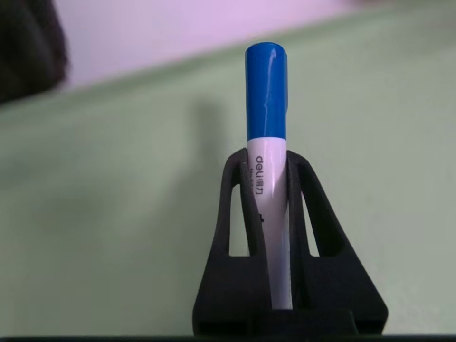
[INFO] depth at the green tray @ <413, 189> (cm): 17
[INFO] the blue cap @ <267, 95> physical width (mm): 16
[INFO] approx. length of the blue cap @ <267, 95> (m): 0.04
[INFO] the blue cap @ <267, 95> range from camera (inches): 5
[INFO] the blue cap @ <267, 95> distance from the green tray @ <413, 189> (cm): 11
